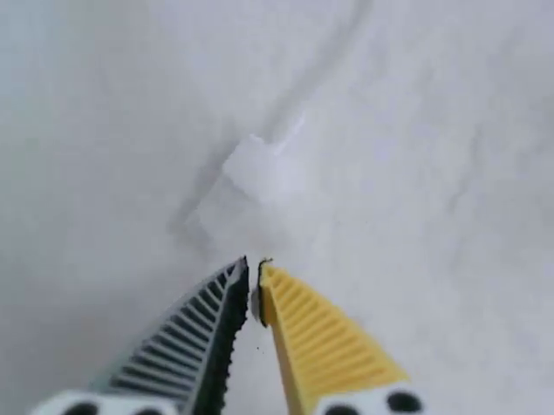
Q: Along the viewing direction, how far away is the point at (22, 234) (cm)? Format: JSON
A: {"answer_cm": 16.1}
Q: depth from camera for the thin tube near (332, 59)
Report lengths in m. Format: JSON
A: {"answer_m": 0.152}
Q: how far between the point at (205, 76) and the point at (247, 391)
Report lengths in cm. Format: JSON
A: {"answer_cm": 12.5}
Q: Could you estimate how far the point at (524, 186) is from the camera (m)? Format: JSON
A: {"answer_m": 0.146}
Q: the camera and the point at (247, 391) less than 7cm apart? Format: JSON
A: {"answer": false}
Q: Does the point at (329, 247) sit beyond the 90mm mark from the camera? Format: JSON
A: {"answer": true}
